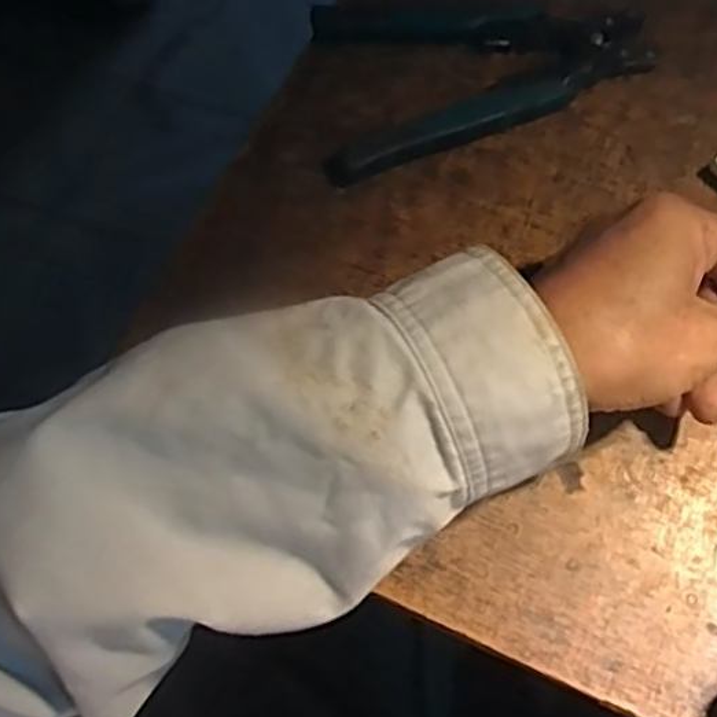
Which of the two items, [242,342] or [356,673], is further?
[356,673]

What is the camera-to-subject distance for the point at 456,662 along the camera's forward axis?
23.90 inches

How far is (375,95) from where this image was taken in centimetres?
40.9

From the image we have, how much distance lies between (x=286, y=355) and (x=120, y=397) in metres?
0.054

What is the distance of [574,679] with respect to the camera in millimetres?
310

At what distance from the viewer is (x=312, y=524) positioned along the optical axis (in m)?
0.278

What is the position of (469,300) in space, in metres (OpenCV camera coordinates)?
(0.038, -0.020, 0.273)

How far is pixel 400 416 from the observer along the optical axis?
10.33 inches

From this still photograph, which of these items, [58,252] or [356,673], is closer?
[356,673]

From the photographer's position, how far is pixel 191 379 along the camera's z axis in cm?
26.5

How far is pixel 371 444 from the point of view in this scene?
261mm

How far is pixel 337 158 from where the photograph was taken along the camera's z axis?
1.269 ft

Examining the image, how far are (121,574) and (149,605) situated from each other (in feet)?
0.043

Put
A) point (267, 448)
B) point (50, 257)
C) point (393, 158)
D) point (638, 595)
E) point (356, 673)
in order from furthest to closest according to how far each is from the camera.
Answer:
point (50, 257) → point (356, 673) → point (393, 158) → point (638, 595) → point (267, 448)

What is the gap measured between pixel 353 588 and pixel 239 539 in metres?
0.045

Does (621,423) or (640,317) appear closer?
(640,317)

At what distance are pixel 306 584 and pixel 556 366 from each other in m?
0.116

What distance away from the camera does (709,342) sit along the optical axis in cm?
27.8

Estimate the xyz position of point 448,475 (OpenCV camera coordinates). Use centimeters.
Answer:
(3.1, 3.9, 27.5)

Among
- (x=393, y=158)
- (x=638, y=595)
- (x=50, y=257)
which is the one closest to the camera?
(x=638, y=595)

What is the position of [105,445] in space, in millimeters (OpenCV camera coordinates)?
(-80, 27, 263)

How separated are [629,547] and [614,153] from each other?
191 millimetres

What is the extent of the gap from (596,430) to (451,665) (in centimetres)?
33.0
